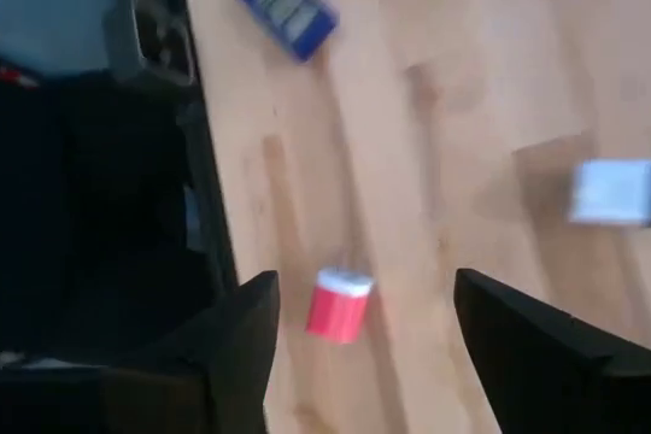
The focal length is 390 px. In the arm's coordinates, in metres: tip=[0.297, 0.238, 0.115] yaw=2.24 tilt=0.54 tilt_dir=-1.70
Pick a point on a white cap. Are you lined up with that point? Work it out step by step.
White cap: pixel (350, 283)
Spot straight below the gripper: (441, 253)
Gap right in the image ≈ -0.044 m
Gap up in the image ≈ -0.016 m
Image right, in the arm's axes = (cos(yaw), sin(yaw)) = (cos(2.24), sin(2.24)) = (-0.620, 0.784)
Image up, in the arm's axes = (-sin(yaw), cos(yaw)) = (-0.784, -0.620)
Move = gap right × image right + gap up × image up = -0.044 × (-0.620, 0.784) + (-0.016) × (-0.784, -0.620) = (0.040, -0.025) m
Goal = tip + move = (0.297, 0.238) + (0.040, -0.025) = (0.337, 0.213) m
Length of the move = √(0.040² + (-0.025)²) = 0.047 m
Lined up (within 0.02 m)? 0.047 ≥ 0.02, so no
